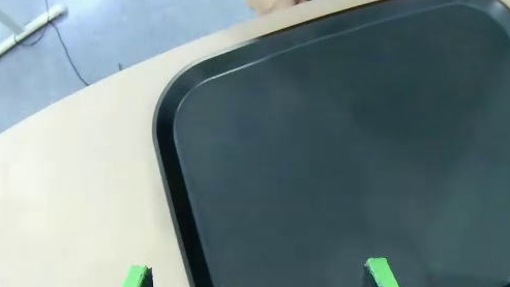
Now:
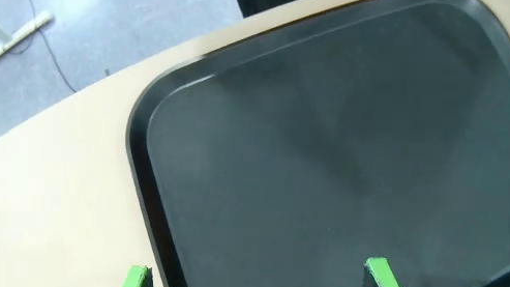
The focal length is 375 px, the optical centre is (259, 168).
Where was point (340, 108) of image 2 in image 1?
[368, 104]
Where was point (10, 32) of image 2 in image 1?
[23, 24]
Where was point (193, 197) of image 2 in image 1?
[219, 189]
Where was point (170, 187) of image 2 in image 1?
[195, 178]
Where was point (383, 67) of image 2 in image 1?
[410, 66]
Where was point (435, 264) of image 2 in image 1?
[457, 262]
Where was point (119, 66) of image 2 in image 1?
[133, 61]
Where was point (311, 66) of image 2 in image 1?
[340, 62]
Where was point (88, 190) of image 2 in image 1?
[109, 179]
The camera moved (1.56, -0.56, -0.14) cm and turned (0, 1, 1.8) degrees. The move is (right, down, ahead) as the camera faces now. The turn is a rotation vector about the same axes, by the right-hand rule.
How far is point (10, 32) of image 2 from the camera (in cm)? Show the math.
Match in image 1: (23, 24)
Lens distortion: too large to triangulate
Depth ≈ 148.7 cm
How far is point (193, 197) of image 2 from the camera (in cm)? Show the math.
Match in image 1: (219, 189)
Lens distortion: small
With the camera's turn undone = (219, 189) rotated by (0, -1, -1.8) degrees = (213, 190)
Shift in x = 213 - 193 = 20 px
Pixels from centre = 213 - 259 = -46 px
Depth = (focal length × move right - pixels from centre × move ahead) / shift = (375 × 1.56 - (-46) × (-0.14)) / 20 = (585 - 6.44) / 20 = 578.56 / 20 = 28.9 cm
